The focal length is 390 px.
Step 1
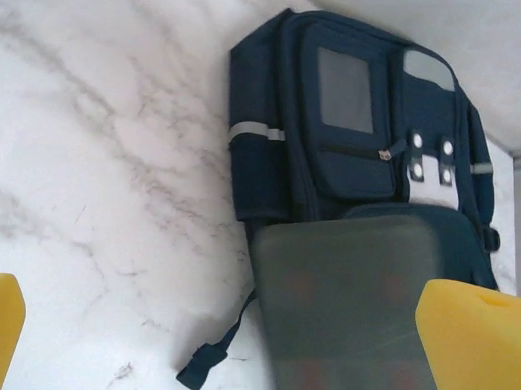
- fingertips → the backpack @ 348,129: 33.9 cm
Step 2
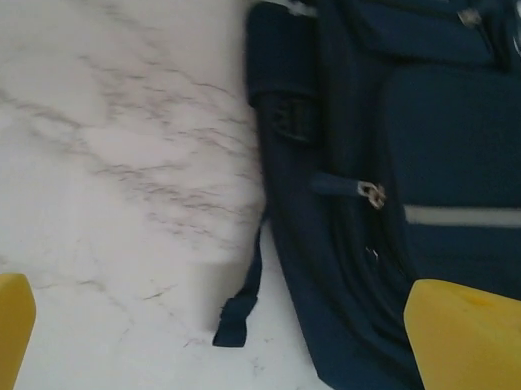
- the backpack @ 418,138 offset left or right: 12.5 cm right
